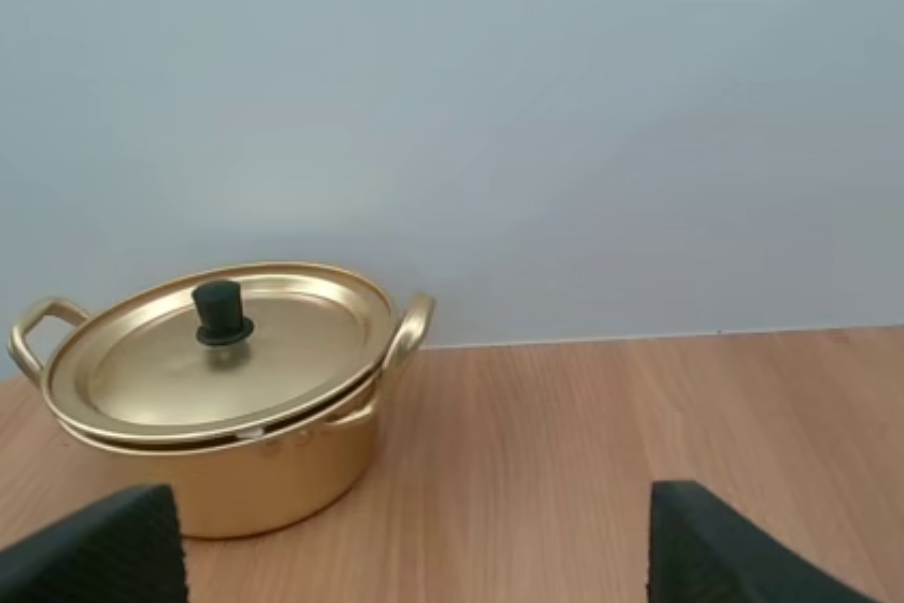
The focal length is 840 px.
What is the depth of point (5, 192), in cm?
48.8
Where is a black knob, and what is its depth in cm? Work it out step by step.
Position in the image: (222, 312)
Edge pixels: (219, 281), (226, 347)
Size in the image = √((226 − 219)² + (347 − 281)²) = 66 px
Physical size ≈ 3.2 cm
Depth = focal length × physical size ÷ size in the image = 840 × 3.2 ÷ 66 = 40.7 cm
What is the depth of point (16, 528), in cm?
41.2
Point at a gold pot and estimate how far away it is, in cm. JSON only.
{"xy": [263, 473], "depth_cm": 36.7}
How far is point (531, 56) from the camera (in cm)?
44.6
